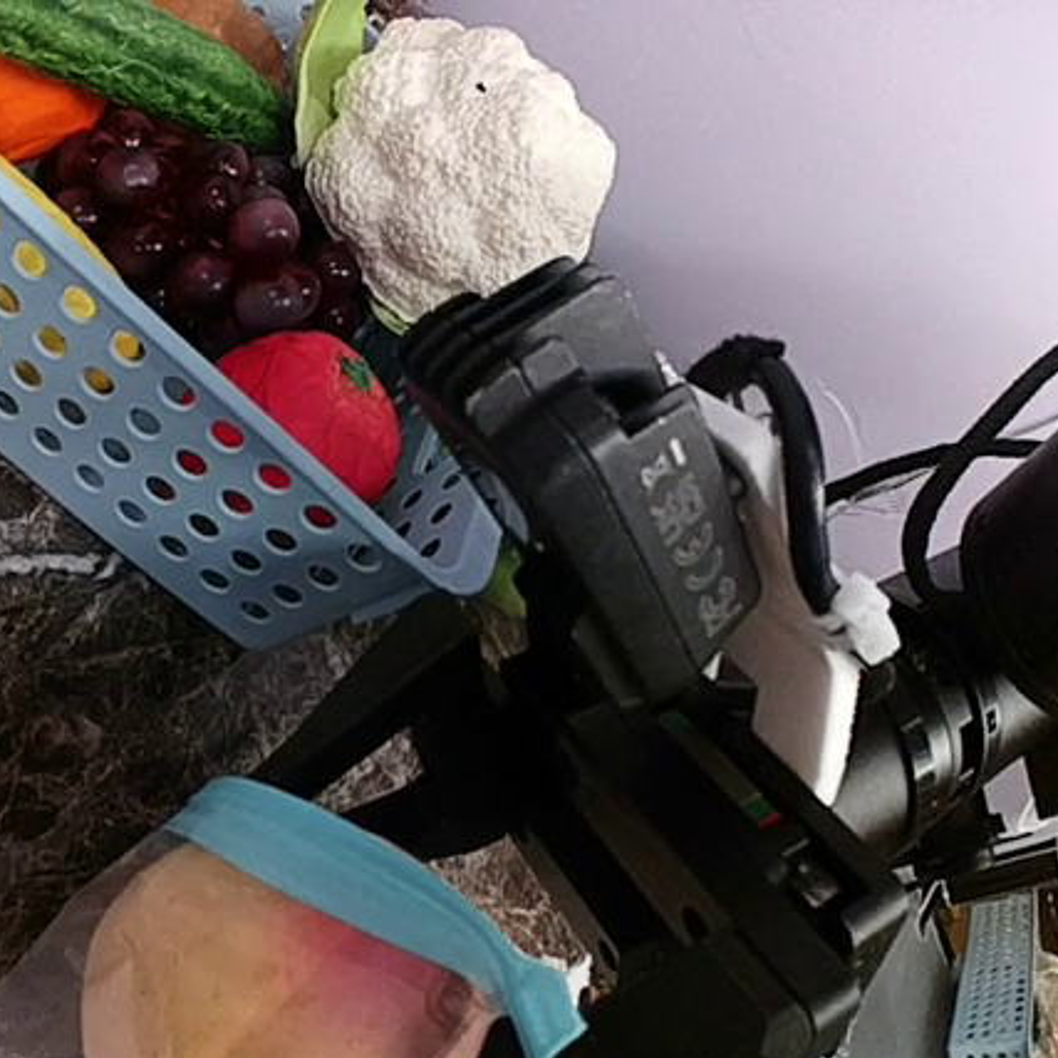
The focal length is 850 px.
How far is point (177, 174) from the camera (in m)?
0.220
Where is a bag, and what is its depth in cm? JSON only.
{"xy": [261, 1004], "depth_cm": 10.9}
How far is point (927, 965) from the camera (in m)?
0.716
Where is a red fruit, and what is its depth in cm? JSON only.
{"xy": [306, 377], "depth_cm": 21.0}
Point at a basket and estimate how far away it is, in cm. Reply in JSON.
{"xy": [994, 1017], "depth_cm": 65.8}
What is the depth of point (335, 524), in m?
0.194
